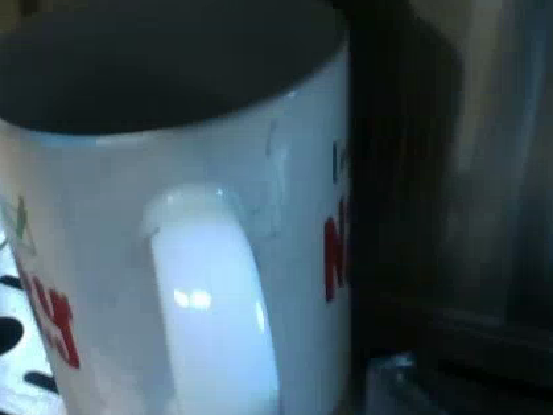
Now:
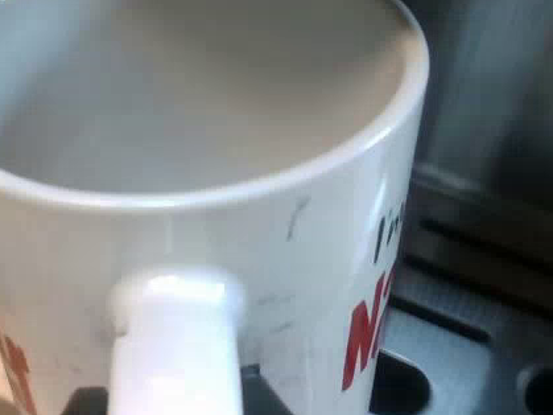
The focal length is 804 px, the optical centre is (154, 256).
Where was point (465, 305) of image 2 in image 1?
out of view
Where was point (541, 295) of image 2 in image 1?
out of view
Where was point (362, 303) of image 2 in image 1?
moved
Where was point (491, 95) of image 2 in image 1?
out of view
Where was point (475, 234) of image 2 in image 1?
out of view
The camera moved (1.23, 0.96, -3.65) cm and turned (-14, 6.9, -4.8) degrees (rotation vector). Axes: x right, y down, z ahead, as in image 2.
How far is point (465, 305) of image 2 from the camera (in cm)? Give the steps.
Match in image 1: out of view, so can't triangulate
Depth by eye ≈ 22.0 cm
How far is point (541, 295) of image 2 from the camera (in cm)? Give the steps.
Match in image 1: out of view, so can't triangulate
Depth by eye ≈ 22.2 cm
